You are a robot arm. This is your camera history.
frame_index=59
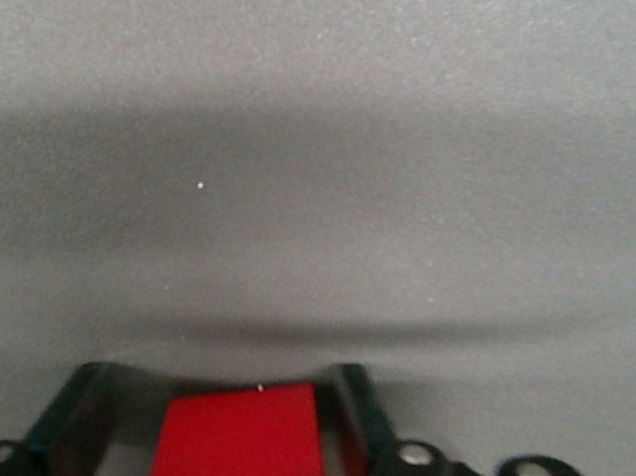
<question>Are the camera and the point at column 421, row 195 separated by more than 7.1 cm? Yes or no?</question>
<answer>Yes.</answer>
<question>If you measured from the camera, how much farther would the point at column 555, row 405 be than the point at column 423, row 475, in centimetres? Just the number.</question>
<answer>4.9</answer>
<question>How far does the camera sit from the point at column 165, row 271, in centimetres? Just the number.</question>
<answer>14.2</answer>
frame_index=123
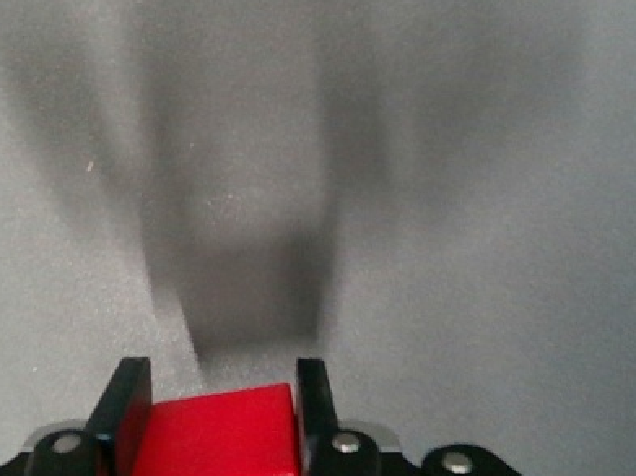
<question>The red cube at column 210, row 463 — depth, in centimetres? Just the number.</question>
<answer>13.5</answer>
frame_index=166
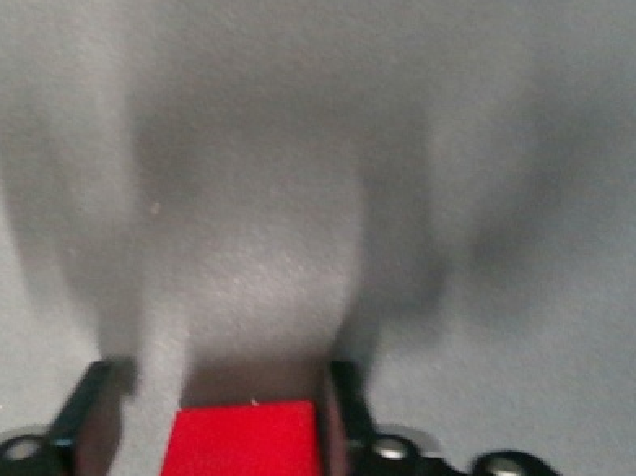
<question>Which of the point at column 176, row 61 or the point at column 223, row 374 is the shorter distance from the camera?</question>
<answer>point at column 176, row 61</answer>
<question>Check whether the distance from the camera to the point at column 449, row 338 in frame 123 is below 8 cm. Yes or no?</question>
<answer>No.</answer>
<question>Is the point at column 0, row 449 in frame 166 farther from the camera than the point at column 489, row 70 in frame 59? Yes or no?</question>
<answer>No.</answer>
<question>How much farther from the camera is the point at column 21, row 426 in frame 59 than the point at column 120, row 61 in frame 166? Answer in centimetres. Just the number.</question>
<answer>2.3</answer>
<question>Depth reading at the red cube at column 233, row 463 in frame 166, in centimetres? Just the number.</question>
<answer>14.1</answer>
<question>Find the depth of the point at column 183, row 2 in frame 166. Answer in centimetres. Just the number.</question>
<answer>12.2</answer>
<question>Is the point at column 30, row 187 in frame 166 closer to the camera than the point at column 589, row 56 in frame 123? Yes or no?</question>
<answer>Yes.</answer>
